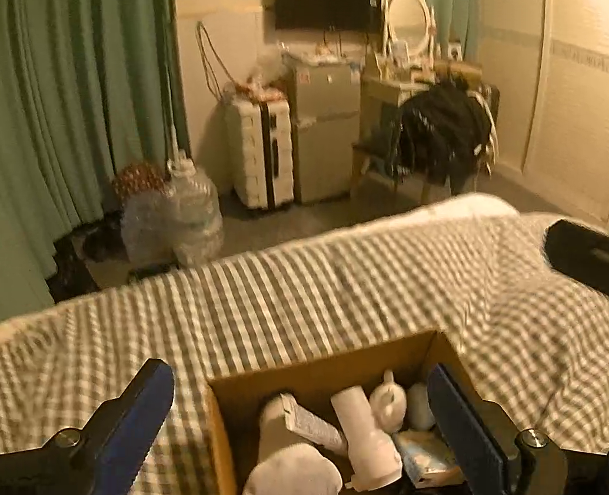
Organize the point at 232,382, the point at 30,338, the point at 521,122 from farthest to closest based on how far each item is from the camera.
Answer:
the point at 521,122
the point at 30,338
the point at 232,382

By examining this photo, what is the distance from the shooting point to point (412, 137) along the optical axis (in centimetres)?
137.4

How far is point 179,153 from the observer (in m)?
2.048

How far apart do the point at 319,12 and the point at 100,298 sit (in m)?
2.141

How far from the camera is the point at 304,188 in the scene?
2.073 metres

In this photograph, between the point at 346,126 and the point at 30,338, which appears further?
the point at 346,126

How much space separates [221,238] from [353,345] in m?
1.439

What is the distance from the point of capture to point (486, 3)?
213.1 centimetres

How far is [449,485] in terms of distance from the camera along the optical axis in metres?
0.253

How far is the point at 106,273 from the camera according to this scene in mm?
1646

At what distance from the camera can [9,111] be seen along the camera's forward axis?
4.146 ft

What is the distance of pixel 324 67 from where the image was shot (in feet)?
5.826

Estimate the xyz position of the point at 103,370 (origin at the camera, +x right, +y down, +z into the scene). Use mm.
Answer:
(-221, 133, 336)

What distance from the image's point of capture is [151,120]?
6.450 feet

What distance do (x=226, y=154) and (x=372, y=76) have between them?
1062 millimetres

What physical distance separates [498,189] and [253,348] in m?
2.462

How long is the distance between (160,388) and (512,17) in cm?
306.0

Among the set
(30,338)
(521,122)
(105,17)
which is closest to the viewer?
(30,338)

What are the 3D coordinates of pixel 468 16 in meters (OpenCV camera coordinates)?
(1.296, -1.853, 2.226)

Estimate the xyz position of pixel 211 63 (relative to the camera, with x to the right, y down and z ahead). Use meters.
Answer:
(-0.536, -1.079, 1.872)

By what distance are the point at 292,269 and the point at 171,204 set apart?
3.955 ft

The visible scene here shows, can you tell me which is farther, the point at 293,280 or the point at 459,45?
the point at 459,45

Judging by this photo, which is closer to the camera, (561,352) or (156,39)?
(561,352)
